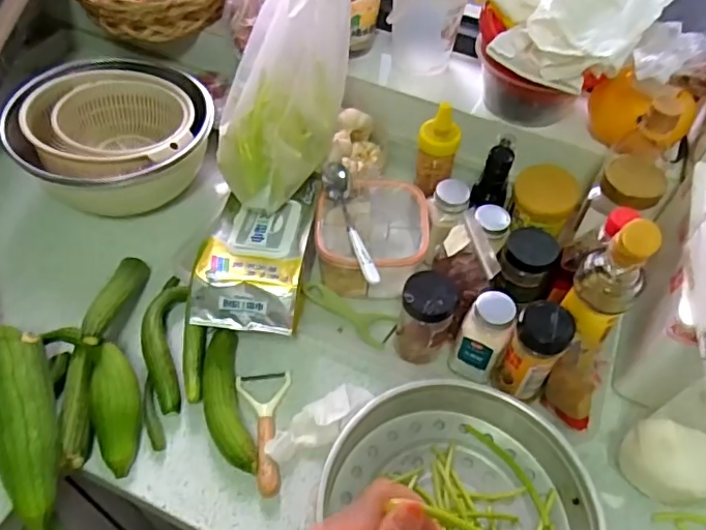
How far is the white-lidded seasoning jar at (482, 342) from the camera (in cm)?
64.7
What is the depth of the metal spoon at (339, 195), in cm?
68.3
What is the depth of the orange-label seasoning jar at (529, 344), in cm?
61.4
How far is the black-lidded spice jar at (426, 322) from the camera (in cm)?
65.7
